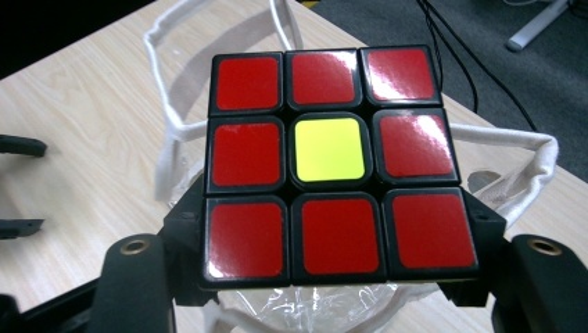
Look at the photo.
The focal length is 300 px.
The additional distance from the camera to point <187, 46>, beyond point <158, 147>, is 0.078 m.
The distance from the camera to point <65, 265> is 0.296 m.
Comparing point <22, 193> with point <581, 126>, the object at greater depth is point <581, 126>.
